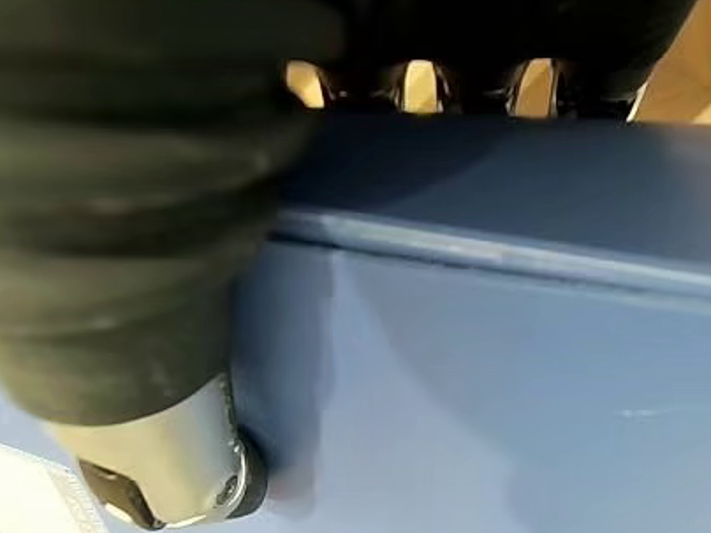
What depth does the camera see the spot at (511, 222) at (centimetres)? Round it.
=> About 6cm
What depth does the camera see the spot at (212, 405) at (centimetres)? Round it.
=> About 8cm
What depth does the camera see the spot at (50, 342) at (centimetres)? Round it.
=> About 6cm
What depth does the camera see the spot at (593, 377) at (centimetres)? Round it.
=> About 6cm
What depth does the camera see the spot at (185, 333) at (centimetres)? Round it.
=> About 7cm
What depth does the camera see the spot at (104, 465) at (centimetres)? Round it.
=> About 7cm
